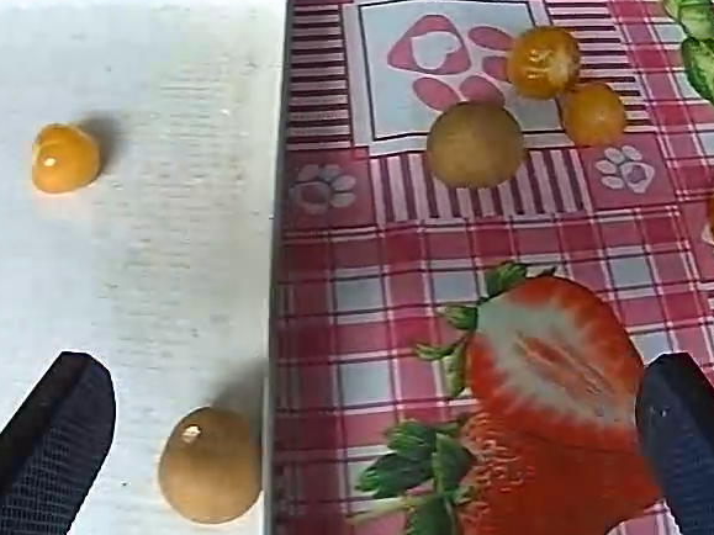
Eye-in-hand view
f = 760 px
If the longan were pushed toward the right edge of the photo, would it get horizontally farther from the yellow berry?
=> yes
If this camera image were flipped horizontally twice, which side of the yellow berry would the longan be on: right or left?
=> right
